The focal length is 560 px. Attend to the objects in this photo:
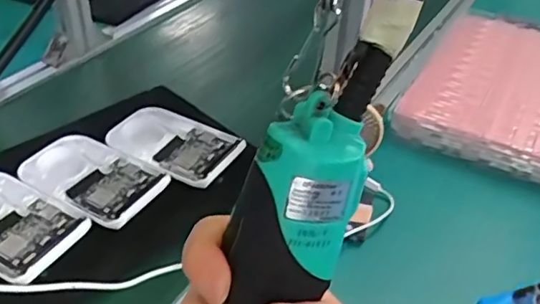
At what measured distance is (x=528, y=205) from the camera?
67.7cm

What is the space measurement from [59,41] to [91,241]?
1.300 feet

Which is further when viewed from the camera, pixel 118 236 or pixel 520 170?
pixel 520 170

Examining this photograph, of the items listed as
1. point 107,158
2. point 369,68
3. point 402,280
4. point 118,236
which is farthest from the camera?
point 402,280

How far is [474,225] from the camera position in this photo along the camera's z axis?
701 mm

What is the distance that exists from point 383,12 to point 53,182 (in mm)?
505

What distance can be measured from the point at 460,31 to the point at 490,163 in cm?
24.1

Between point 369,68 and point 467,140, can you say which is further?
point 467,140

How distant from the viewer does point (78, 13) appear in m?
0.817

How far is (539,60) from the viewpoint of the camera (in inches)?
33.09

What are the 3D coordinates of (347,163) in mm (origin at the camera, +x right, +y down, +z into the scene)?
(28, 4, 201)

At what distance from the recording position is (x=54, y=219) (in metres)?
0.571

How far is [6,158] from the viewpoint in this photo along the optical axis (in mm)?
781

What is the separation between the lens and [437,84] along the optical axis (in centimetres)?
76.7

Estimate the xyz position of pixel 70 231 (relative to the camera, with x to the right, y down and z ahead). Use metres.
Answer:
(-0.196, 0.078, 0.552)

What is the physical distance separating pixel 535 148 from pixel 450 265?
0.184 metres

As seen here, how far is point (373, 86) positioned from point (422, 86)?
0.587 meters

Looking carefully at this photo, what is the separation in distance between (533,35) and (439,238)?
0.387 m

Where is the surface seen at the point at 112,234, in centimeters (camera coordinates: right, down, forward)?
(-15.6, 8.2, 55.9)

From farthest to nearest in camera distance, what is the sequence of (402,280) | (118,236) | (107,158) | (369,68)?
(402,280) → (107,158) → (118,236) → (369,68)

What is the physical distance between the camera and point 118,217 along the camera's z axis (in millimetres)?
570

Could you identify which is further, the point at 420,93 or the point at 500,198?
the point at 420,93

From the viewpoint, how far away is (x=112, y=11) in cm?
99.4
